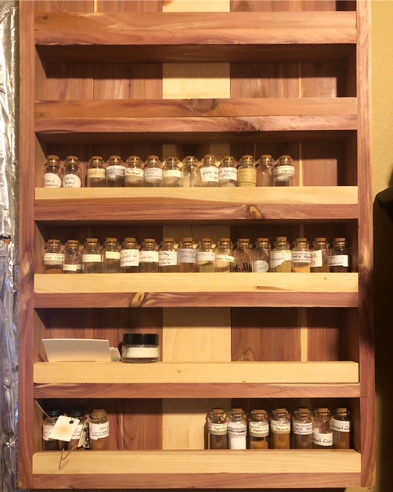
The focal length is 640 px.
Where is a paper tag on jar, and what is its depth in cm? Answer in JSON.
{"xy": [64, 428], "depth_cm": 73.0}
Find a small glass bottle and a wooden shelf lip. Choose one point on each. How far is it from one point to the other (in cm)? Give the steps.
Small glass bottle: pixel (217, 429), depth ~ 74.2 cm
Wooden shelf lip: pixel (194, 390), depth ~ 72.0 cm
Gap in the image plane ~ 5.7 cm
Depth gap = 74.2 - 72.0 = 2.2 cm
Distance = sqrt(gap in the image plane**2 + depth gap**2) = sqrt(5.7**2 + 2.2**2) = 6.1 cm
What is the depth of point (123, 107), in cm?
74.2
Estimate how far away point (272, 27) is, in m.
0.745
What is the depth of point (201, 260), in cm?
74.8
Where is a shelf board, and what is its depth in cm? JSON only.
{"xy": [196, 468], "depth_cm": 72.0}
